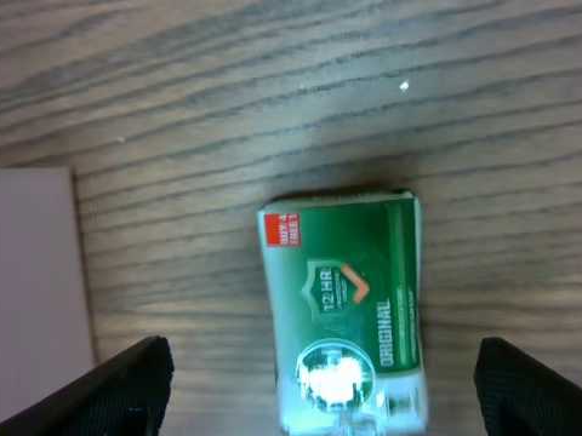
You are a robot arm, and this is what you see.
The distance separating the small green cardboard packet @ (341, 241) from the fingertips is 4.4cm.
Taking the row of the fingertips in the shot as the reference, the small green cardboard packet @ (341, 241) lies above it.
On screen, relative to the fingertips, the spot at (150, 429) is lower.
